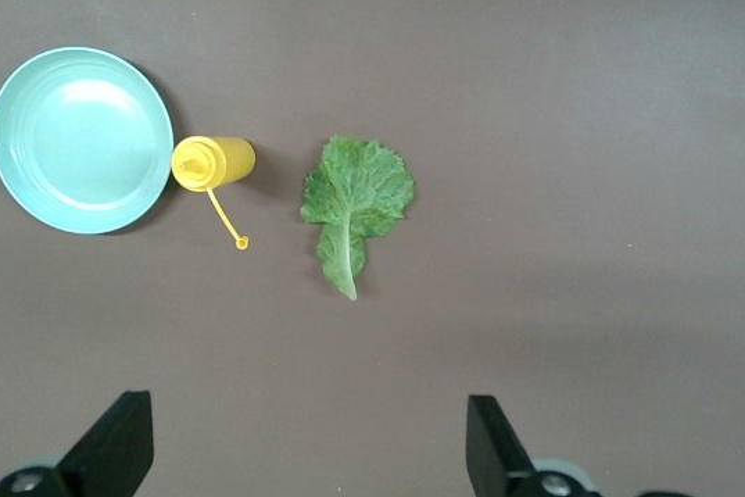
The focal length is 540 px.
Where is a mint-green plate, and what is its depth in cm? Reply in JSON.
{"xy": [79, 125], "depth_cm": 58.6}
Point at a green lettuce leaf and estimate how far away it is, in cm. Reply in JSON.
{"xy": [357, 195], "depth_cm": 58.2}
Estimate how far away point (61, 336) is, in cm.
63.2
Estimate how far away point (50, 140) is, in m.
0.589
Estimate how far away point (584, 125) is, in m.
0.584
